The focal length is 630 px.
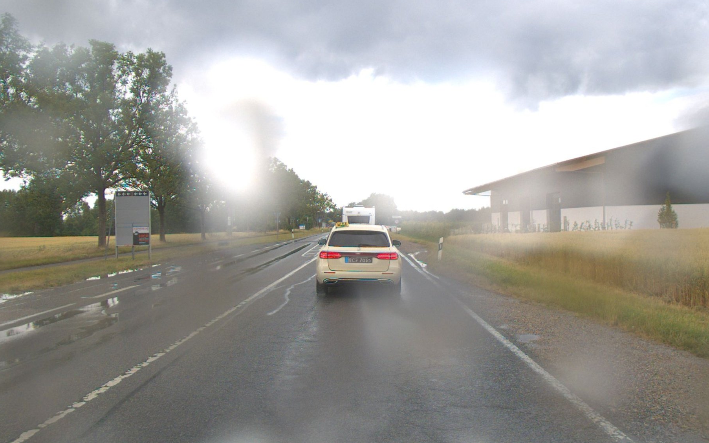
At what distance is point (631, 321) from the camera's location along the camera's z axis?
1005 cm

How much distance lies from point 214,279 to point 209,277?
0.79 meters

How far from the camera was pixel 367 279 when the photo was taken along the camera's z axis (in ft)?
41.5

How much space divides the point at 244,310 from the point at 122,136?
32.0 m

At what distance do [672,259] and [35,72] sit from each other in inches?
1037

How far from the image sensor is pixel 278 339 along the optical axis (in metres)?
8.35

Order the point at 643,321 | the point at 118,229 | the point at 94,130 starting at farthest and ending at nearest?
the point at 94,130, the point at 118,229, the point at 643,321

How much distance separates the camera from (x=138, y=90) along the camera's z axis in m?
41.4

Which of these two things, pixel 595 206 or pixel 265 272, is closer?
pixel 265 272

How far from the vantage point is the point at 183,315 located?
35.6ft

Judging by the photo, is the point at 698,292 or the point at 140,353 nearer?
the point at 140,353

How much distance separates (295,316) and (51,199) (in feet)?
113

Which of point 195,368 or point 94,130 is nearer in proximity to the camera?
point 195,368

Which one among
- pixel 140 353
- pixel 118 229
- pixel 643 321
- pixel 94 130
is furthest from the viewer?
pixel 94 130

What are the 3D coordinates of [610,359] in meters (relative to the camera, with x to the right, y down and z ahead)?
(3.03, 1.55, 7.44)

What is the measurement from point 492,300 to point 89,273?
55.3 feet

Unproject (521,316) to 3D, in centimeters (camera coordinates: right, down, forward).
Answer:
(286, 156, 1083)

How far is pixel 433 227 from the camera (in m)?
69.7

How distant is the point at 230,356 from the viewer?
7255 mm

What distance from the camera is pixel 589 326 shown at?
9.99m

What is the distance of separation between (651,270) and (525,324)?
7.28m

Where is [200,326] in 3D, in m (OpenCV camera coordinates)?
(-2.27, 1.47, 9.41)

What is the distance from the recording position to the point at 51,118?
94.7 ft
